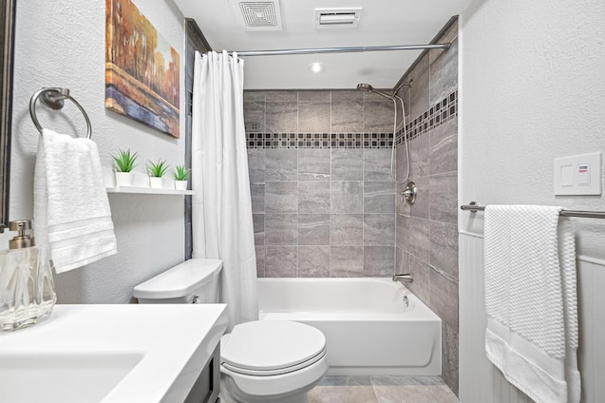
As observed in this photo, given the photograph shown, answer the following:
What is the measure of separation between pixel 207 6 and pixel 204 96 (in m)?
0.47

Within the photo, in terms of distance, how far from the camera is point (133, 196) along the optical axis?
1.20m

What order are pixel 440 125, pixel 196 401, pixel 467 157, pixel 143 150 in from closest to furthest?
pixel 196 401 → pixel 143 150 → pixel 467 157 → pixel 440 125

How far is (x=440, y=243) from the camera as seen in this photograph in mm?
1871

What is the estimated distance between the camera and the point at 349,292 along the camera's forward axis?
8.69 ft

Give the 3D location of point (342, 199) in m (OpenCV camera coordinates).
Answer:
(0.38, -0.02, 2.74)

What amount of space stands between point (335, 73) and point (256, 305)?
74.0 inches

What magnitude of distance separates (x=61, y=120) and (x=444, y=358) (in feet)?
7.37

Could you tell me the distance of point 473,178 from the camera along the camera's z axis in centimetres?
153

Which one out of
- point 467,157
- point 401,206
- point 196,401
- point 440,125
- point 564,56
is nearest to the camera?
point 196,401

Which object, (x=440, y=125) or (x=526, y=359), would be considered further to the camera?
(x=440, y=125)

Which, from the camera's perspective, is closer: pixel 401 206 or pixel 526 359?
pixel 526 359

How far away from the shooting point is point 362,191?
2.75 meters

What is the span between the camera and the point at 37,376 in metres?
0.51

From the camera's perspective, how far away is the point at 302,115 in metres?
2.74

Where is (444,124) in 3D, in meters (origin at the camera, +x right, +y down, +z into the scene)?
(0.89, -0.48, 1.82)

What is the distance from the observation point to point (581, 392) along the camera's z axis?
0.89 m

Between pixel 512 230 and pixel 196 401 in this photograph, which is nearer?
pixel 196 401

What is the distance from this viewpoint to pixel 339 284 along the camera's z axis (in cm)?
265

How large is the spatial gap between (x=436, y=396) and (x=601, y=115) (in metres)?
1.65

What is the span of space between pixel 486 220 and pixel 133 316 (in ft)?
4.27

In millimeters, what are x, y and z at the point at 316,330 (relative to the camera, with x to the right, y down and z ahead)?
(74, 670, 1516)

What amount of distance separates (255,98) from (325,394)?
2427mm
